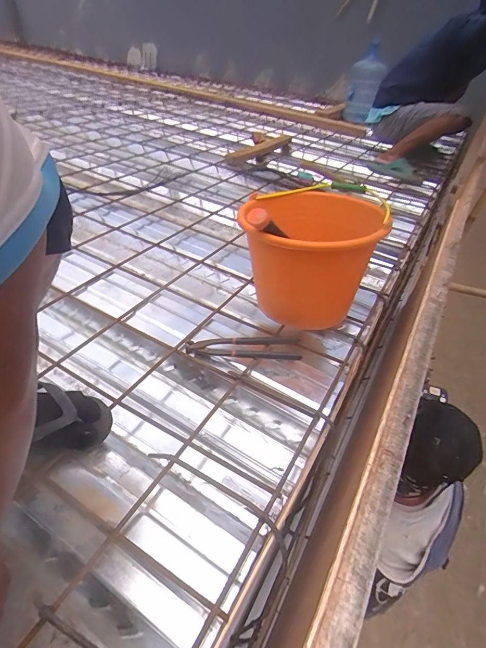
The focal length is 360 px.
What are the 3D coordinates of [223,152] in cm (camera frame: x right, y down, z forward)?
(-9.4, -82.8, 172.6)

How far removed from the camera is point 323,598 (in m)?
0.360

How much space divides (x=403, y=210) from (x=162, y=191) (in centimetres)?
93.7

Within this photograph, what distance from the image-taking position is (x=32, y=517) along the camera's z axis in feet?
1.549

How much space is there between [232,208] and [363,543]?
1098mm

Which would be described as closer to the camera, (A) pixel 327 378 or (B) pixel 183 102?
(A) pixel 327 378

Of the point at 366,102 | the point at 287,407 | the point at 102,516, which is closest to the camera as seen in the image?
the point at 102,516

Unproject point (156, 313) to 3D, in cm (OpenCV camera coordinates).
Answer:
(-19.0, -2.3, 78.8)

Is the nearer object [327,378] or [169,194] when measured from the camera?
[327,378]

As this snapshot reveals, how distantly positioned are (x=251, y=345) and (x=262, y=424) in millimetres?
154

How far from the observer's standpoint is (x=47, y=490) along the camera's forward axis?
50.3 centimetres

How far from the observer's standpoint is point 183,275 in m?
1.022

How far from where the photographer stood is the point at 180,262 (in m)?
1.048

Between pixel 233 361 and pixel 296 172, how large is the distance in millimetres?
1158

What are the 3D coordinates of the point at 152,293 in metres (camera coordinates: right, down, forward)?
(-0.212, -0.072, 0.843)

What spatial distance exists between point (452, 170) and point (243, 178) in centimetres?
112.6

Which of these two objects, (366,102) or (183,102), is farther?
(183,102)

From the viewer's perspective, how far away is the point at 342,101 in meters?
2.194

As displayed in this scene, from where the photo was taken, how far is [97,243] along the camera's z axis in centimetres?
113.8

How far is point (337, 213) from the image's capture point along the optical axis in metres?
0.778

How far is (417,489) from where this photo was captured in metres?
0.951

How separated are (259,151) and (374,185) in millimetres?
569

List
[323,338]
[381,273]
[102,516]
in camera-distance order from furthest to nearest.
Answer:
[381,273], [323,338], [102,516]
